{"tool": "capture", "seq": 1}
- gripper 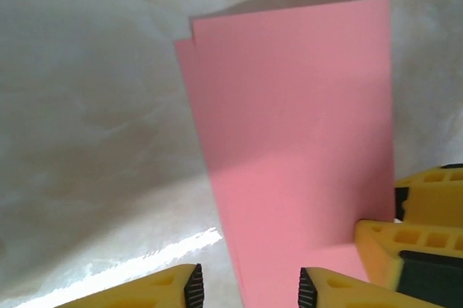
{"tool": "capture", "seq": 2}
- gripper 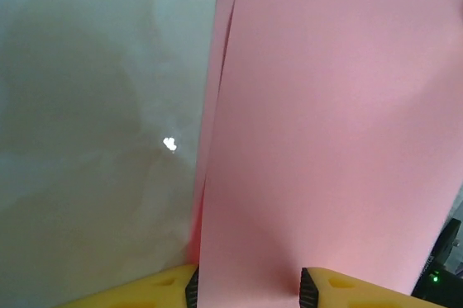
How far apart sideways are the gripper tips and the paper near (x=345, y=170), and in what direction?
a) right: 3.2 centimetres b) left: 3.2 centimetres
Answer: a
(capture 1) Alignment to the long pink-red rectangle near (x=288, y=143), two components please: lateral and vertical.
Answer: right: 1.6 centimetres and up: 1.7 centimetres
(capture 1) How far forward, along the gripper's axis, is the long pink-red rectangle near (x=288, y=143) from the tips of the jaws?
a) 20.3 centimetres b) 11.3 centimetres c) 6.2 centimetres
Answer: c
